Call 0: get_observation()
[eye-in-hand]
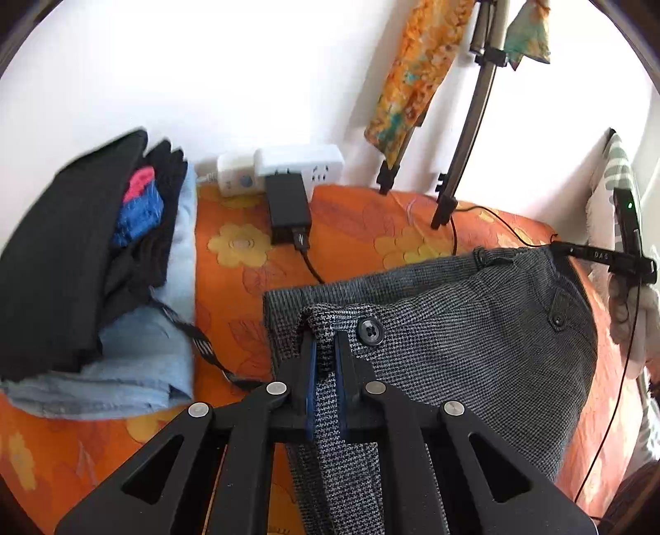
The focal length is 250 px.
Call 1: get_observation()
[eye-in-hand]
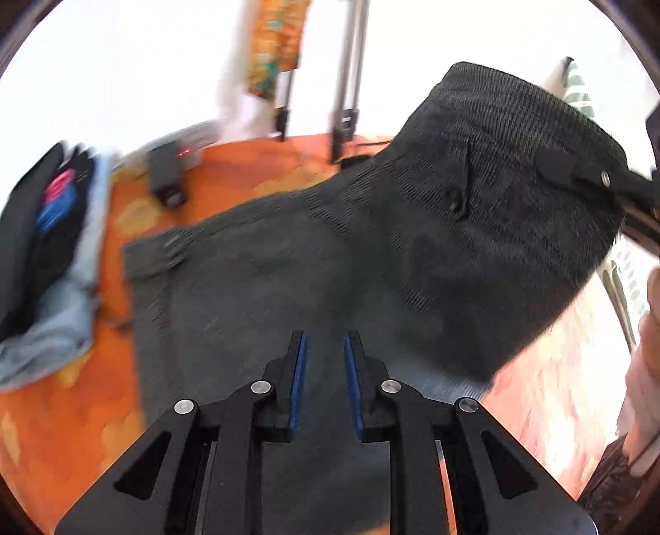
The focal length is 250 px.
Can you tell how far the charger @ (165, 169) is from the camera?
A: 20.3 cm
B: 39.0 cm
A
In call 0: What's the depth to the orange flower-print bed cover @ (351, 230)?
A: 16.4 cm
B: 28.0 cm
B
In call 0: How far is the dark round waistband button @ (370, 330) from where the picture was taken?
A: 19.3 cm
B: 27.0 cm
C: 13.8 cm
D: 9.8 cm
C
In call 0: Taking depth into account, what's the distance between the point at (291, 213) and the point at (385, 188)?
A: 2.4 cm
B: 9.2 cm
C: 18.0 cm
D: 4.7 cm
C
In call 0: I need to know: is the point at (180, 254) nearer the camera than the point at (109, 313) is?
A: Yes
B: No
B
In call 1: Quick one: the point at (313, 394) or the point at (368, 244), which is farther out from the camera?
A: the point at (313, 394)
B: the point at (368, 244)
B
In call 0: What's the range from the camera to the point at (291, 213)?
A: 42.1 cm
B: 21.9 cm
B
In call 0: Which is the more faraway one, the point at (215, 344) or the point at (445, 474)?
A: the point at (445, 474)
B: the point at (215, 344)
B
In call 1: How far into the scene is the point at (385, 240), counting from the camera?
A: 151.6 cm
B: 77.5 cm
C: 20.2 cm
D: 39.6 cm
C
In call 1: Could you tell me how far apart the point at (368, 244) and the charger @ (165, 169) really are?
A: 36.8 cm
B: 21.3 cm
B
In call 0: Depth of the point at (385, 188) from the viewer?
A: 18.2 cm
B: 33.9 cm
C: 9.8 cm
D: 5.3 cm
B
